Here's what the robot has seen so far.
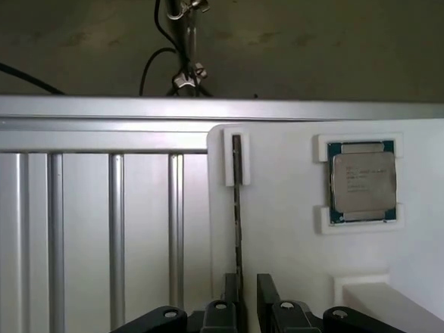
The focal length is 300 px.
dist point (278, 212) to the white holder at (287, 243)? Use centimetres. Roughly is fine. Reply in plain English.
The Euclidean distance from point (278, 212) to the white holder at (287, 243) measures 2 cm.
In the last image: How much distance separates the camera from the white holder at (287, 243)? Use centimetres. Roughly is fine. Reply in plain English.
Relative to the camera, the white holder at (287, 243) sits at a depth of 20 cm.
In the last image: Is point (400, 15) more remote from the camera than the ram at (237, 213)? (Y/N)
Y.
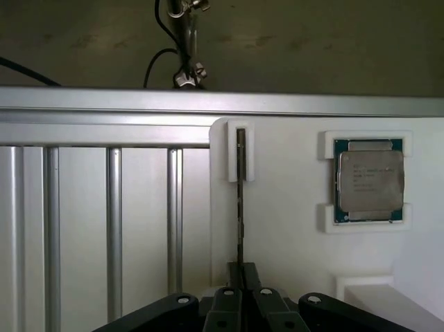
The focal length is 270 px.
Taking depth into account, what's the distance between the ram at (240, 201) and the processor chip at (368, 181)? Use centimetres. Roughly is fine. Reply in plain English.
The distance from the ram at (240, 201) to the processor chip at (368, 181) is 8 cm.
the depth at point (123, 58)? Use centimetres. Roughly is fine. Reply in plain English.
Judging by eye, point (123, 58) is 100 cm from the camera.
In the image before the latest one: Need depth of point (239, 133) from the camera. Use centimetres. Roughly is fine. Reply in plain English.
Point (239, 133) appears at a camera distance of 17 cm.
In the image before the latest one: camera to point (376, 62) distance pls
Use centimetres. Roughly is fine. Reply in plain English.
Judging by eye, point (376, 62) is 110 cm from the camera.
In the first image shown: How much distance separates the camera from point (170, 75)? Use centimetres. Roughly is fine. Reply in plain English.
Point (170, 75) sits 104 cm from the camera.
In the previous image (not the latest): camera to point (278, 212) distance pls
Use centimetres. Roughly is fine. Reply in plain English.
Judging by eye, point (278, 212) is 20 cm from the camera.
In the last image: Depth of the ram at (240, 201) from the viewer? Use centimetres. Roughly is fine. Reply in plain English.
From where the picture was taken, the ram at (240, 201) is about 16 cm away.
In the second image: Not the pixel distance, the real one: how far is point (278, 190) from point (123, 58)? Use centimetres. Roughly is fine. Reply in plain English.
A straight line from point (278, 190) to point (123, 58) would be 101 cm long.
